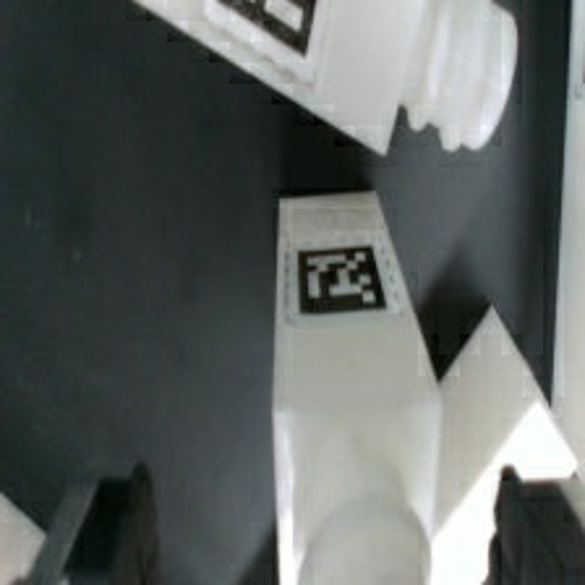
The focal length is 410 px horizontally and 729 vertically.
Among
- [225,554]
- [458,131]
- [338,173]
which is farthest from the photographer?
[225,554]

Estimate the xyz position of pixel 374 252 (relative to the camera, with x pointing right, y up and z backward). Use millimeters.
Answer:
(20, 5, -107)

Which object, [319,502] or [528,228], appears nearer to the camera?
[319,502]

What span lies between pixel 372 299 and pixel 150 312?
0.266 ft

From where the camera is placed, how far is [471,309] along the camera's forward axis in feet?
0.46

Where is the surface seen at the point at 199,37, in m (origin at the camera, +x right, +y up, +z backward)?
(-0.021, 0.030, -0.088)

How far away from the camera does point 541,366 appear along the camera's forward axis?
5.82 inches

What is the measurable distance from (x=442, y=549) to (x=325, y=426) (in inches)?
2.93

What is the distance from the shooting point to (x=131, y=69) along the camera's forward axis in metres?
0.12

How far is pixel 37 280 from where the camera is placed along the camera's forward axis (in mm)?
136

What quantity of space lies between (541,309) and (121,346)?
14.5 cm

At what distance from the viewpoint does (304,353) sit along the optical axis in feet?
0.28

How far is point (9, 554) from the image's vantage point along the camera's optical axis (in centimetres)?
15.2

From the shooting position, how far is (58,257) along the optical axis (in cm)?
13.4

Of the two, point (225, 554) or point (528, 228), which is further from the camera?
point (225, 554)

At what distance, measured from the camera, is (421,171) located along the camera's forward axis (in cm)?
12.9

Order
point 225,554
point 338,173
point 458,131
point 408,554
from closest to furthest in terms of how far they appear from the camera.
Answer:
point 408,554 → point 458,131 → point 338,173 → point 225,554

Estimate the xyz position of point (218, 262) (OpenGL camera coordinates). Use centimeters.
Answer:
(-2.6, 0.5, -13.6)

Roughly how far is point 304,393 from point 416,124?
5.2 centimetres

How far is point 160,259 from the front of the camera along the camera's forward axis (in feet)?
0.44

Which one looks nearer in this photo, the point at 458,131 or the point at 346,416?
the point at 346,416

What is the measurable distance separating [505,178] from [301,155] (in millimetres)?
64

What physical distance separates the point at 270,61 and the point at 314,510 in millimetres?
53
